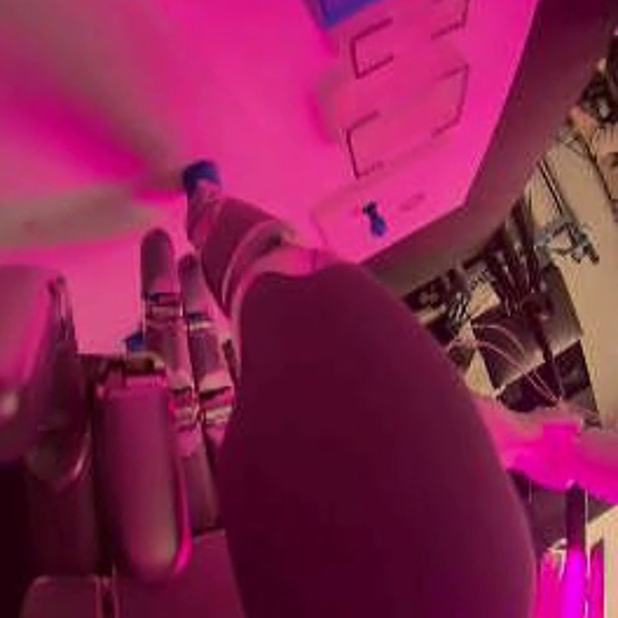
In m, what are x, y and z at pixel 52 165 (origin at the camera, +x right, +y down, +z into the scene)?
(-0.094, -0.046, 0.089)

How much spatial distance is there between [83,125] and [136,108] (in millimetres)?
20

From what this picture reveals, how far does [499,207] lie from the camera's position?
0.45 meters

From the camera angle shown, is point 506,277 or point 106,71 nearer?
point 106,71

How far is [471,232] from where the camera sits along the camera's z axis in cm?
50.7

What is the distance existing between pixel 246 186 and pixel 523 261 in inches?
28.63

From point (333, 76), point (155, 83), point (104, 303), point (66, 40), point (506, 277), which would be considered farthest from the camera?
point (506, 277)

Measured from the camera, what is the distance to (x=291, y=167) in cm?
16.9

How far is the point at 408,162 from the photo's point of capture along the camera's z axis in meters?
0.21

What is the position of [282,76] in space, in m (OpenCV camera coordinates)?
(-0.009, -0.077, 0.117)

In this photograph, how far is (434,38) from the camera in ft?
0.38

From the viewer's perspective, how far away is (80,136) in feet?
0.29

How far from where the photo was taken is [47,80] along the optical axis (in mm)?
66

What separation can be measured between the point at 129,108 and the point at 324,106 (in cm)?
8.8

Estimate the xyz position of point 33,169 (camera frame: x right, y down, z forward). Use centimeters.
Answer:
(-10.0, -4.4, 8.4)

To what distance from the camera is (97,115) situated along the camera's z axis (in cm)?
8.7

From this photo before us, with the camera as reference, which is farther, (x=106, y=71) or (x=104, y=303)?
(x=104, y=303)

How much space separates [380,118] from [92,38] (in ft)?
0.40

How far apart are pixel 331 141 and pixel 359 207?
0.257 ft

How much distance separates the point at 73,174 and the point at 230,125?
0.222ft

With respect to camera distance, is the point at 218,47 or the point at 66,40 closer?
the point at 66,40

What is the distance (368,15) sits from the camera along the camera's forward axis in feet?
0.33

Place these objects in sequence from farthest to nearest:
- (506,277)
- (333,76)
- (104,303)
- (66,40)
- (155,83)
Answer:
(506,277)
(104,303)
(333,76)
(155,83)
(66,40)
